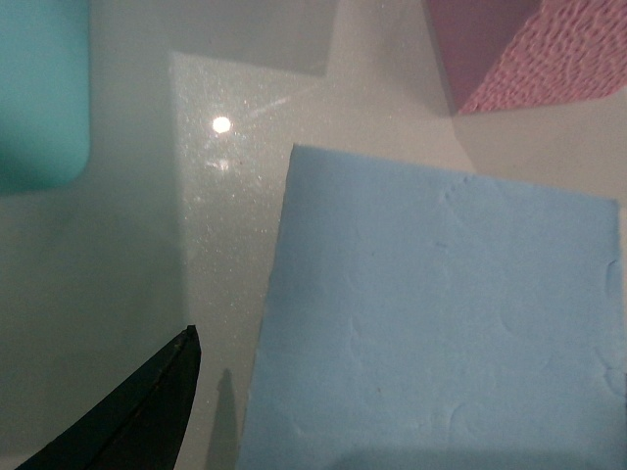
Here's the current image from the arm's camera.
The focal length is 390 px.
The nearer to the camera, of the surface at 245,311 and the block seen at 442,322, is the block seen at 442,322.
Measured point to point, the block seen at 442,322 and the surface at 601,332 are 2.7 centimeters apart.
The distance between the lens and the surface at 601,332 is 6.4 centimeters.
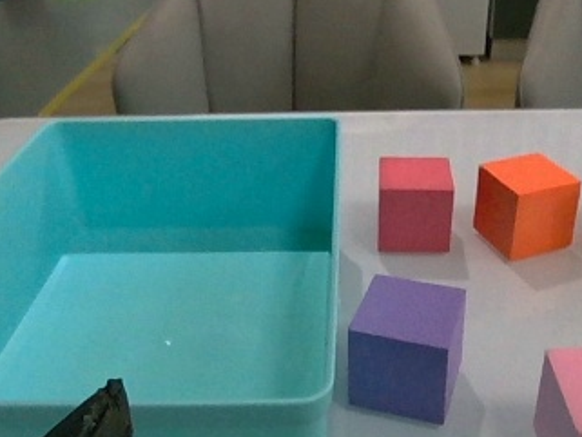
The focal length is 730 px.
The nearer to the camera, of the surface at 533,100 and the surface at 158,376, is the surface at 158,376.
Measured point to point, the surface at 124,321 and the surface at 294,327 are 12.4 centimeters apart.
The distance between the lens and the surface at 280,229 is 62.0 centimeters.
